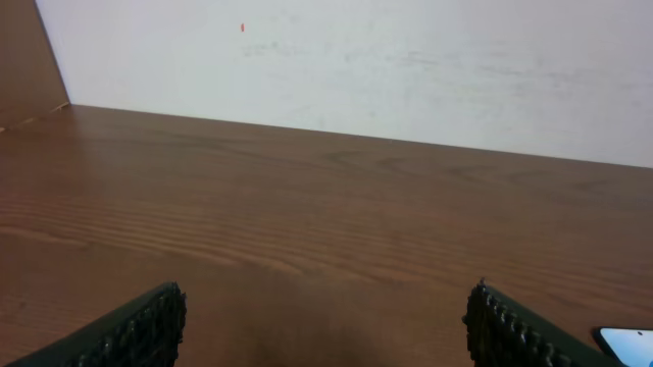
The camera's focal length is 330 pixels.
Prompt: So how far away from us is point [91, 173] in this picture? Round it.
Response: ~0.44 m

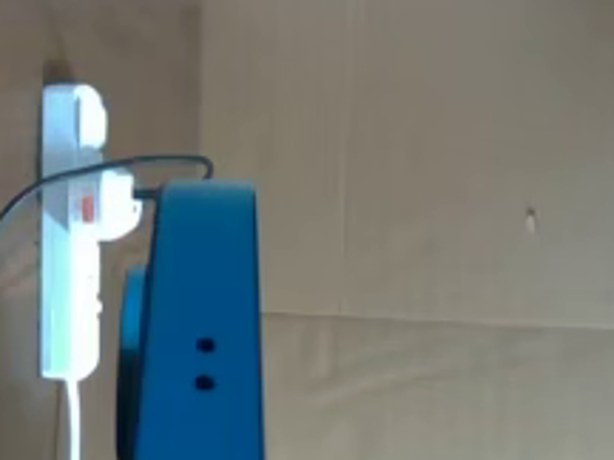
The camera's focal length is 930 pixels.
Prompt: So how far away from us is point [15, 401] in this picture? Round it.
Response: ~0.59 m

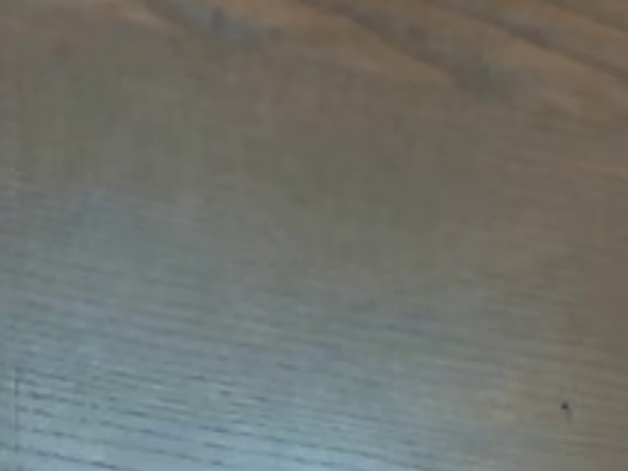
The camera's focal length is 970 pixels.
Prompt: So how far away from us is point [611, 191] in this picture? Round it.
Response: ~0.31 m

